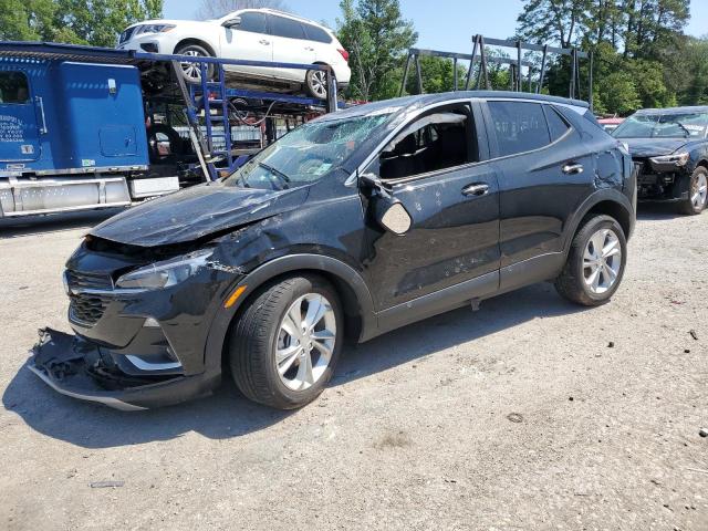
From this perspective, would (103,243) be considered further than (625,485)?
Yes

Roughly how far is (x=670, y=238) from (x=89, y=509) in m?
7.37

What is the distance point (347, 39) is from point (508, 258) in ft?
133

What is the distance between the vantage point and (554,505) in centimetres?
229

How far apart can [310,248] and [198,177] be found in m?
9.23

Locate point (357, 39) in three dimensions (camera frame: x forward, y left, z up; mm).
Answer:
(40625, -283, 16526)

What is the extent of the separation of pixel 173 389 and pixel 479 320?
2551mm

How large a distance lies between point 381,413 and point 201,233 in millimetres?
1371

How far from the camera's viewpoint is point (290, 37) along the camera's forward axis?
1217 centimetres

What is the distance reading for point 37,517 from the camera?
7.69 ft

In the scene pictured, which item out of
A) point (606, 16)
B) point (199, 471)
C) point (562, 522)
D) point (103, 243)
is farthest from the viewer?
point (606, 16)

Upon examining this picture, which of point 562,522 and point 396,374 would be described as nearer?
point 562,522

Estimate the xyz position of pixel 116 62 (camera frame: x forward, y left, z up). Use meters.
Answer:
(9.56, 4.08, 3.49)

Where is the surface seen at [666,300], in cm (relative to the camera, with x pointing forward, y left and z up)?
(477, -268, -30)

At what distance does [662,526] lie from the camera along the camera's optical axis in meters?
2.14

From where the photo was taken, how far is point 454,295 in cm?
368

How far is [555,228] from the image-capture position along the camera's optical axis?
418cm

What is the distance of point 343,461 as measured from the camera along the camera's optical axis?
2.66 m

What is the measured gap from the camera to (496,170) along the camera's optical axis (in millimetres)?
3854

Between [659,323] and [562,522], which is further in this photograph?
[659,323]

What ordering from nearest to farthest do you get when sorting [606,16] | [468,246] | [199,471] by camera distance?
[199,471] < [468,246] < [606,16]

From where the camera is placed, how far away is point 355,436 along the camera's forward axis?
287 cm

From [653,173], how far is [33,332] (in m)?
8.62
